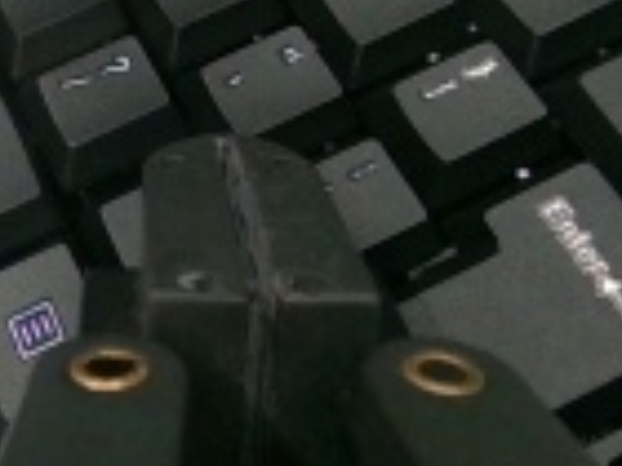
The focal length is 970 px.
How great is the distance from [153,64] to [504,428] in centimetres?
8.0

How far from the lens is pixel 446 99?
0.119m

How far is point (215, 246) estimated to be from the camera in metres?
0.076

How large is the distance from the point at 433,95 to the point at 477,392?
58mm

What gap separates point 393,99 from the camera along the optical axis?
0.392 ft

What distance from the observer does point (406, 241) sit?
0.113m

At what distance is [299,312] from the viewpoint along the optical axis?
7.1cm

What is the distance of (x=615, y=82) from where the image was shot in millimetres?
120

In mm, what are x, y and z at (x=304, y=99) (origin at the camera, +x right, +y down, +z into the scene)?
(-1, -16, 120)

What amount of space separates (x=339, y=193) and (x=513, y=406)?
0.168 ft

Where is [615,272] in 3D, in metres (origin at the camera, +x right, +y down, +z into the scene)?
(0.031, 0.004, 0.111)

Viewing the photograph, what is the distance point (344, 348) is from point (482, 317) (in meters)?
0.039

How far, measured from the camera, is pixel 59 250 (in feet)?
0.367

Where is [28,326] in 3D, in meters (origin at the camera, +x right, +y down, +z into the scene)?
(-0.032, 0.011, 0.108)

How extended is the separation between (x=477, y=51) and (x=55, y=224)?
56 mm

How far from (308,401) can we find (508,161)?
0.054m

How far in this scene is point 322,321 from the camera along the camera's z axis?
0.072 m

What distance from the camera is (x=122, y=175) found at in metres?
0.119
